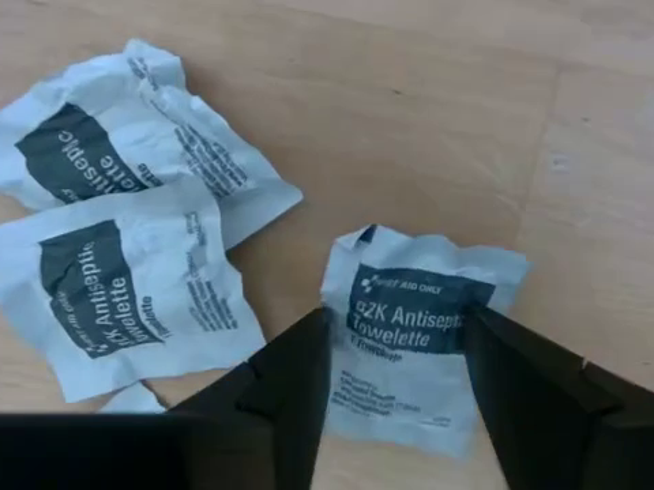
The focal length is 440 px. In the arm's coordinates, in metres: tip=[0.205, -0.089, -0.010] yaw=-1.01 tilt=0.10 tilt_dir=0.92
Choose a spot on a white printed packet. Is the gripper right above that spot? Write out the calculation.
White printed packet: at (108, 131)
Where the gripper would land: (397, 321)
Offset right in the image: about -0.063 m
Offset up in the image: about 0.045 m
Image right, in the arm's axes = (cos(yaw), sin(yaw)) = (cos(-1.01), sin(-1.01)) = (0.532, -0.847)
Image up, in the arm's axes = (-sin(yaw), cos(yaw)) = (0.847, 0.532)
Move = offset right * image right + offset up * image up = -0.063 * (0.532, -0.847) + 0.045 * (0.847, 0.532) = (0.005, 0.077) m
New position = tip + move = (0.205, -0.089) + (0.005, 0.077) = (0.210, -0.012) m
Distance to move = sqrt(0.005^2 + 0.077^2) = 0.077 m
Lined up (within 0.02 m)? 0.077 >= 0.02, so no
